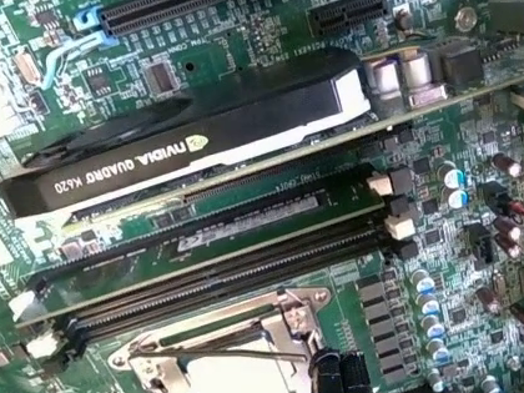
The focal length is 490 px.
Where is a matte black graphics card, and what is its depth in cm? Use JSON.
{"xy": [260, 111], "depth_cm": 10.9}
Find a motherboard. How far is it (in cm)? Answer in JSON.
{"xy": [82, 288], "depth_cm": 17.5}
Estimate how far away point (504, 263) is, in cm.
22.1
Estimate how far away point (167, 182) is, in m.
0.12
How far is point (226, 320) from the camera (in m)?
0.21
